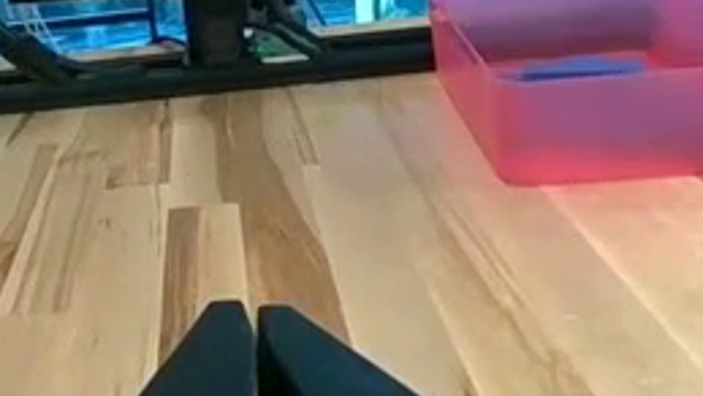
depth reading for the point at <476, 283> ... 454 millimeters
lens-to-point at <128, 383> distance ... 379 millimeters
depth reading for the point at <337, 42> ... 801 millimeters
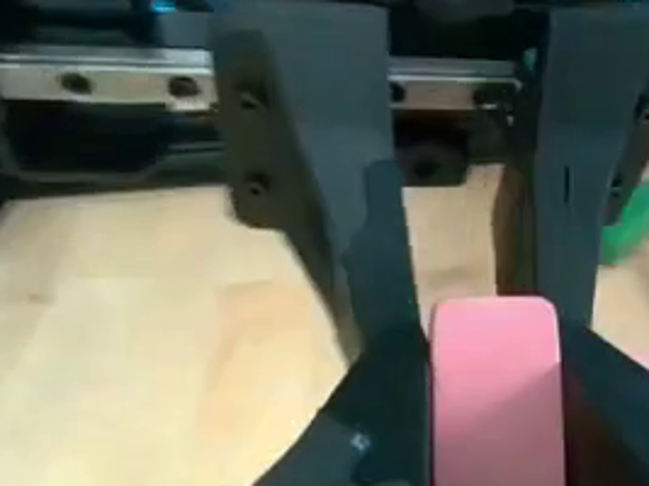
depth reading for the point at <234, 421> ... 331 millimeters
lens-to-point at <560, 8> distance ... 144 millimeters
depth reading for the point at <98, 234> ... 463 millimeters
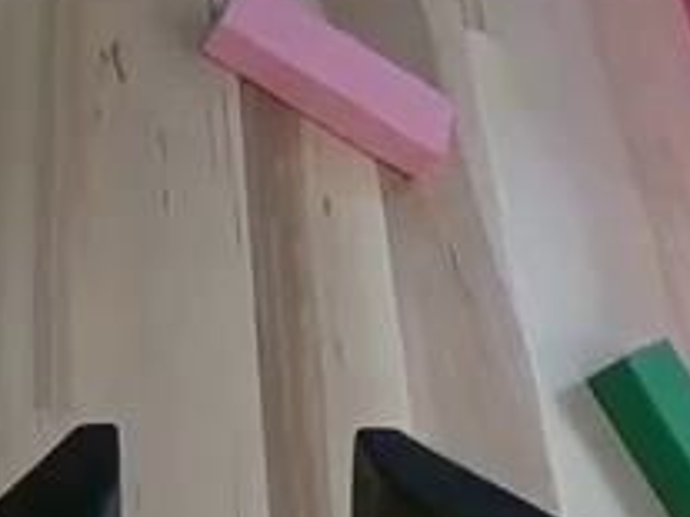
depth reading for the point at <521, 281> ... 332 millimeters
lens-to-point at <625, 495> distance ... 312 millimeters
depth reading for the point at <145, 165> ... 276 millimeters
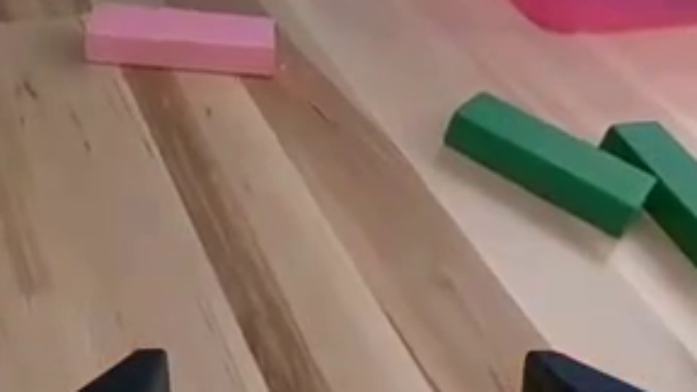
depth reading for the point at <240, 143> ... 290 millimeters
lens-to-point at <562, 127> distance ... 335 millimeters
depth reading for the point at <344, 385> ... 217 millimeters
